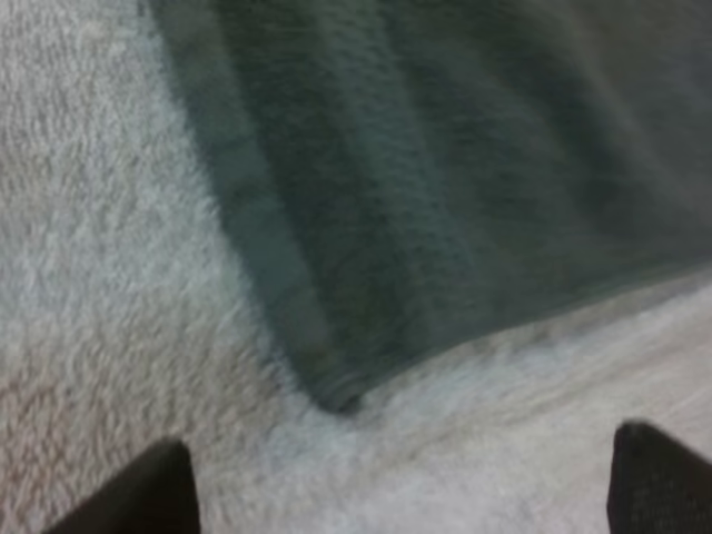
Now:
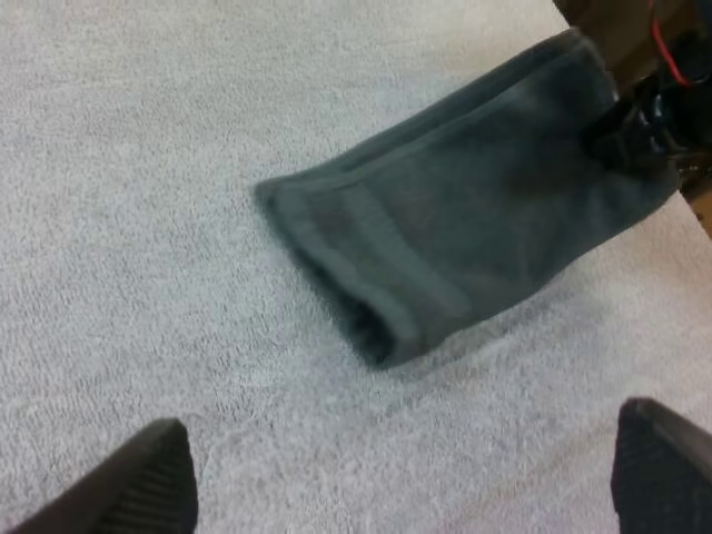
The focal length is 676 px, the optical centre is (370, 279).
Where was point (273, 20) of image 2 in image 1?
out of view
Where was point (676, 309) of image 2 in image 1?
out of view
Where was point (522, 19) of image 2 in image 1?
out of view
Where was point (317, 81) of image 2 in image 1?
out of view
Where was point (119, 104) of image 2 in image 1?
out of view
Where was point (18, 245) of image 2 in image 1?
out of view
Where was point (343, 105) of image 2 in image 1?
out of view
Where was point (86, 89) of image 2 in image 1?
out of view
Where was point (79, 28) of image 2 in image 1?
out of view
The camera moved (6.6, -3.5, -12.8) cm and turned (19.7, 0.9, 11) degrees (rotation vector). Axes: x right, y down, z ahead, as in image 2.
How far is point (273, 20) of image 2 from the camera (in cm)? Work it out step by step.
Same point in image 1: out of view, so can't triangulate
Depth ≈ 49.8 cm
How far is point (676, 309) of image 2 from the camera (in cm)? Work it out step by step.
Same point in image 1: out of view, so can't triangulate
Depth ≈ 55.9 cm
